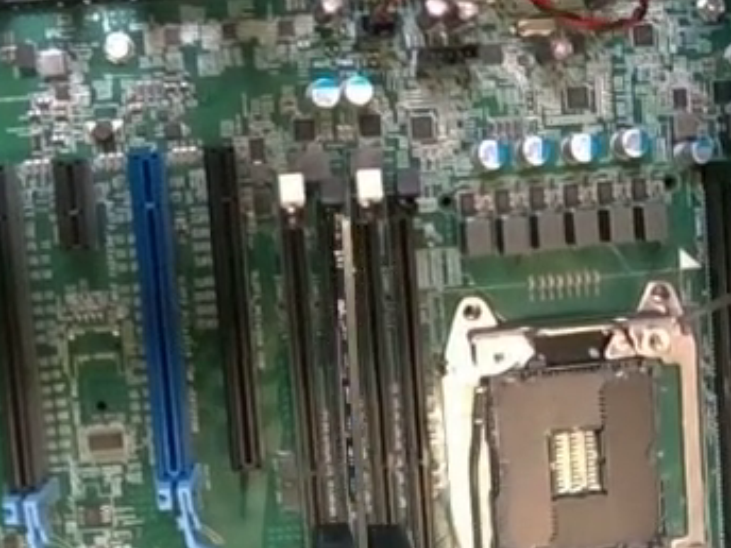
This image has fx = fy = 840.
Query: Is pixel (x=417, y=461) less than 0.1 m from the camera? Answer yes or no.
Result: no
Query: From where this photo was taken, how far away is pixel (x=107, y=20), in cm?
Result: Looks like 22.3 cm.
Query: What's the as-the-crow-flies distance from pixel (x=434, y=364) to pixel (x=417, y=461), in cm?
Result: Estimated: 2.8 cm.
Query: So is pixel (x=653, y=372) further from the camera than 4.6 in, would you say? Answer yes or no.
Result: yes
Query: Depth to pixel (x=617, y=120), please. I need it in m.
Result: Somewhere near 0.247 m.
